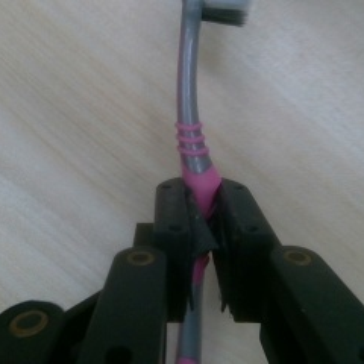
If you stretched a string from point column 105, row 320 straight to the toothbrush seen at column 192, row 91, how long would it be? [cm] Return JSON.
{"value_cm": 6.6}
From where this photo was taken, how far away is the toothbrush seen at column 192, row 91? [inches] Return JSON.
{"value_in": 3.7}
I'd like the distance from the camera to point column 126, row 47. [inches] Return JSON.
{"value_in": 4.6}
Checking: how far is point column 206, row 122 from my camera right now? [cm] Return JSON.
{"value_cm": 11.9}
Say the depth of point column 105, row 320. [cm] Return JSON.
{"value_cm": 5.3}
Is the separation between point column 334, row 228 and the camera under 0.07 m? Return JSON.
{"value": false}
